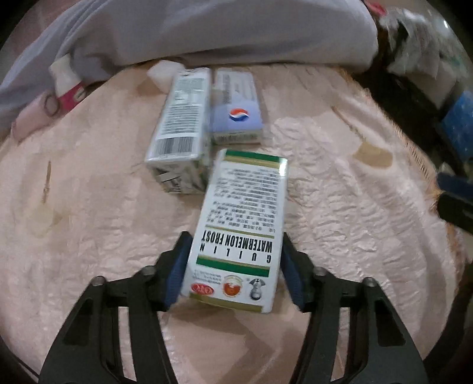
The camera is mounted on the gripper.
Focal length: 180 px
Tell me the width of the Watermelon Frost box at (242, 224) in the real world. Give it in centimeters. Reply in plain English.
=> The Watermelon Frost box at (242, 224) is approximately 4.8 cm in width.
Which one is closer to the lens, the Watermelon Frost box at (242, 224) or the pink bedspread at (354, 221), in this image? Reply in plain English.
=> In the depth comparison of the Watermelon Frost box at (242, 224) and the pink bedspread at (354, 221), the closer one is the Watermelon Frost box.
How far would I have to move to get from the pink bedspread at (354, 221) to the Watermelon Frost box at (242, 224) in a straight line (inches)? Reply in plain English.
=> Going straight from the pink bedspread at (354, 221) to the Watermelon Frost box at (242, 224) covers 3.9 in.
